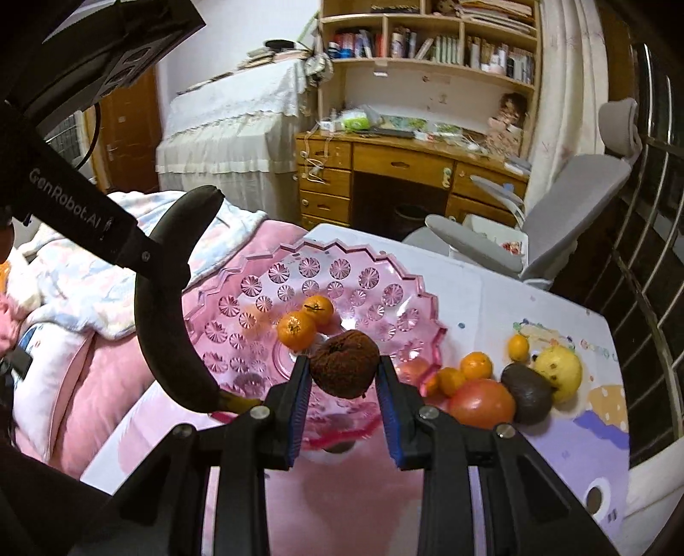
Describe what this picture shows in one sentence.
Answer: A black gripper works over a table with a pink scalloped bowl and assorted fruit, in a bedroom with a bed, a wooden desk with bookshelves and a grey chair.
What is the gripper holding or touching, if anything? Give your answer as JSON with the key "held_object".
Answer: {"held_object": "a round, wrinkled dark brown object"}
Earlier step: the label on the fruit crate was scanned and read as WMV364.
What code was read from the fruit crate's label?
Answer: The code read from the fruit crate's label was WMV364.
Estimate how far from the lens the shrivelled brown fruit at <345, 364> is.
Answer: 0.102 metres
Can you tell how far point <303, 214> is from the camera?
Answer: 1.504 metres
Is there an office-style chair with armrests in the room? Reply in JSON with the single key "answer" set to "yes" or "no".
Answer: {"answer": "yes"}
